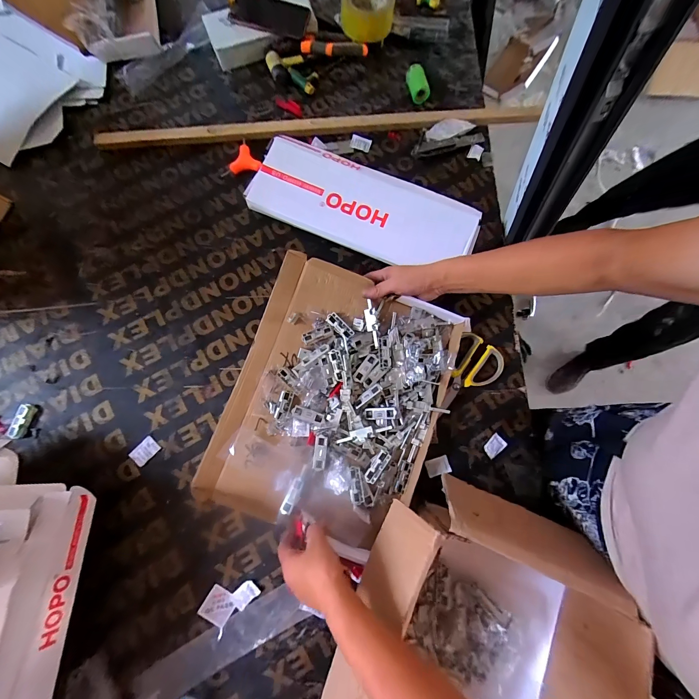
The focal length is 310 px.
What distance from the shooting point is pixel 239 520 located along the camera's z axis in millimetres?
481

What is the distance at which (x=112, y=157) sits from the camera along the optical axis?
0.632 metres

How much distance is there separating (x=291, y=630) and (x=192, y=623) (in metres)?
0.147

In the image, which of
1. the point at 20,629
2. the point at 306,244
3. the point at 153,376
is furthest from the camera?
the point at 306,244

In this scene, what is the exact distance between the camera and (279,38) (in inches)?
25.28

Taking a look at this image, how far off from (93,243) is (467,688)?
93.7 centimetres

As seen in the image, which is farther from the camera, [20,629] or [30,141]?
[30,141]

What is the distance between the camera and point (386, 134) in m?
0.638

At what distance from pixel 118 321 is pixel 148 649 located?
518 mm

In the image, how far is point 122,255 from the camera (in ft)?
1.920

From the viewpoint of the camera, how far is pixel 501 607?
1.438ft

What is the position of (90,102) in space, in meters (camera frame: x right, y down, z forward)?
(-0.542, -0.518, 0.648)

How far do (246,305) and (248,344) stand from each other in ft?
0.238

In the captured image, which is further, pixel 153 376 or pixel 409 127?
pixel 409 127

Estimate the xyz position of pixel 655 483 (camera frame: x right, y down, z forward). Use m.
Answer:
(0.252, 0.110, 0.255)

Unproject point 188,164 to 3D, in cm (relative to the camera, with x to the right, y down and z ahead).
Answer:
(-32.3, -37.2, 62.2)

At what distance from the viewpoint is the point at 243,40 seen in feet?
2.154

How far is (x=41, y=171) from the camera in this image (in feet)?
2.048

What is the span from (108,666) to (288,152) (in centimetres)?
85.1

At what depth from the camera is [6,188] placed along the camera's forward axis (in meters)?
0.608

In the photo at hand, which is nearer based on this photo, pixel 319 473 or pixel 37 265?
pixel 319 473

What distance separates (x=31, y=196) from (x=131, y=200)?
18.9cm

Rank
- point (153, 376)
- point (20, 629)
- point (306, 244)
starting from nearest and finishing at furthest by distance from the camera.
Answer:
point (20, 629)
point (153, 376)
point (306, 244)
